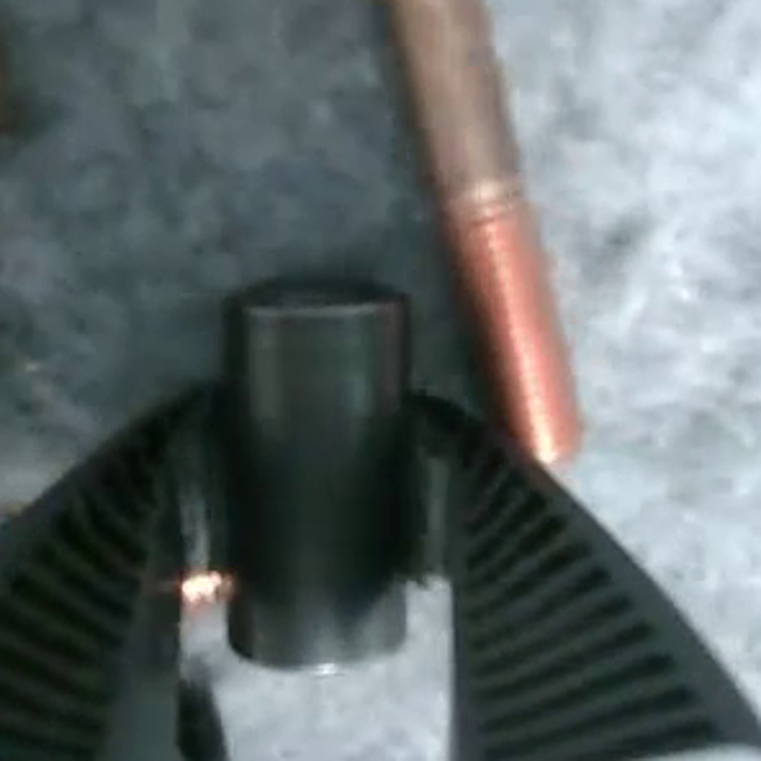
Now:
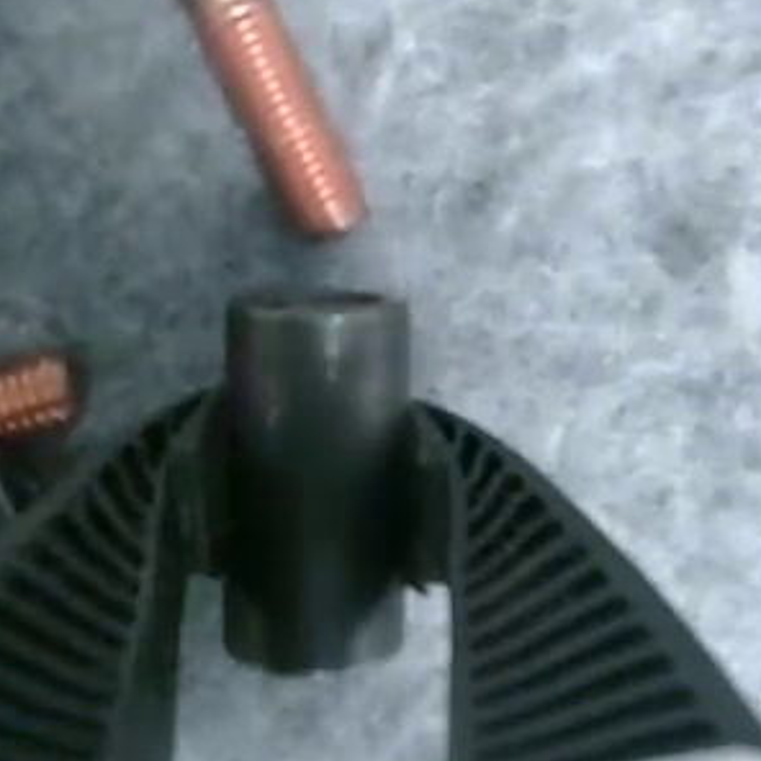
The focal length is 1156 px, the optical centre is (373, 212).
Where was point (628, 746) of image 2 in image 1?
on the gripper
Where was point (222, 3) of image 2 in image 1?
[470, 202]
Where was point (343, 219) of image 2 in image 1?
[555, 451]
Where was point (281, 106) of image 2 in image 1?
[514, 329]
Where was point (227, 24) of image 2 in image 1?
[471, 225]
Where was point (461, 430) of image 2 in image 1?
on the gripper
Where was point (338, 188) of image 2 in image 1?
[559, 418]
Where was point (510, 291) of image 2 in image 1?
[719, 541]
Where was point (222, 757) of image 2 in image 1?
out of view
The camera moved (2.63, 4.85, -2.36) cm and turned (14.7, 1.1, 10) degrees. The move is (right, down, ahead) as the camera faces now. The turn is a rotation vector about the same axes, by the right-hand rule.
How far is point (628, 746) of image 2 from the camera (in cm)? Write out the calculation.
Match in image 1: it moves with the camera, so can't triangulate
Estimated depth ~ 8.1 cm
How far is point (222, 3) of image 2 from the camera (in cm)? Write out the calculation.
Match in image 1: (470, 202)
Lens distortion: small
Without the rotation = (470, 202) rotated by (-14.7, -1.1, -10) degrees = (473, 487)
Shift in y = 487 - 3 = 484 px
Pixels from centre = 487 - 212 = 275 px
Depth = (focal length * move down - pixels from centre * move ahead) / shift = (1156 * 4.85 - 275 * (-2.36)) / 484 = (5606.6 - (-649)) / 484 = 6255.6 / 484 = 12.9 cm
